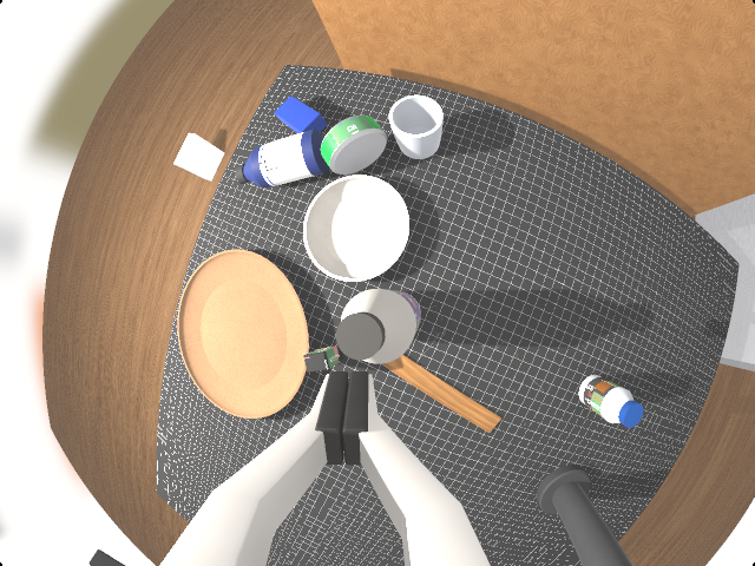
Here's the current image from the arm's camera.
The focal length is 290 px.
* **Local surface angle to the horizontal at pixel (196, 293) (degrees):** 23°
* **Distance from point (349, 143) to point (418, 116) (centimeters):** 11.7 centimeters
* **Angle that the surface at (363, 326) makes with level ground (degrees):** 0°
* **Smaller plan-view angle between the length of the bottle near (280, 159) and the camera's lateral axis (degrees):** 6°
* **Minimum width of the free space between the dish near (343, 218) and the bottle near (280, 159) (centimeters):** 2.0 centimeters
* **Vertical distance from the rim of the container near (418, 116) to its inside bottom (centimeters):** 6.5 centimeters
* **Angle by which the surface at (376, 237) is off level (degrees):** 0°
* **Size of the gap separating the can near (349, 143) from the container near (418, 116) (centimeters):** 0.9 centimeters
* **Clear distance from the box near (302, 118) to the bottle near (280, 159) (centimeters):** 0.8 centimeters
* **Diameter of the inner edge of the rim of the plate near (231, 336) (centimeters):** 25.5 centimeters
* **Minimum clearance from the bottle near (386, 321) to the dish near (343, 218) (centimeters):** 2.2 centimeters
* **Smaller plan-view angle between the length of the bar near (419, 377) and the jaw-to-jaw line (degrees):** 34°
